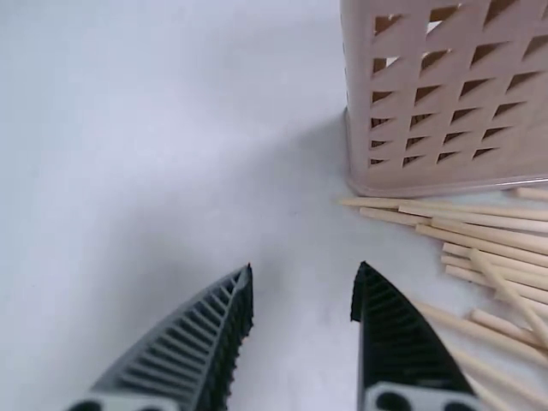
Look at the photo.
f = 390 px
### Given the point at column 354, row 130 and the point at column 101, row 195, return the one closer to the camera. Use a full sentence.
Of the point at column 354, row 130 and the point at column 101, row 195, the lower depth value goes to the point at column 354, row 130.

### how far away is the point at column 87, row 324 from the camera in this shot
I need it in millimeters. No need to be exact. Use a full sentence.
Seen from the camera, the point at column 87, row 324 lies at a depth of 210 millimetres.

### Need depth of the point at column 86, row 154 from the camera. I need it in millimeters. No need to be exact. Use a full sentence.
From where the picture was taken, the point at column 86, row 154 is about 268 millimetres away.

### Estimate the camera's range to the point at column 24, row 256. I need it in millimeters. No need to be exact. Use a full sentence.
From the viewpoint of this photo, the point at column 24, row 256 is 239 millimetres away.

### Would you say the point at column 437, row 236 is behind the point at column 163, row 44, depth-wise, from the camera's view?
no

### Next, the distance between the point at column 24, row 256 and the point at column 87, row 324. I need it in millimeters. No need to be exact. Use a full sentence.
Going straight from the point at column 24, row 256 to the point at column 87, row 324 covers 69 millimetres.

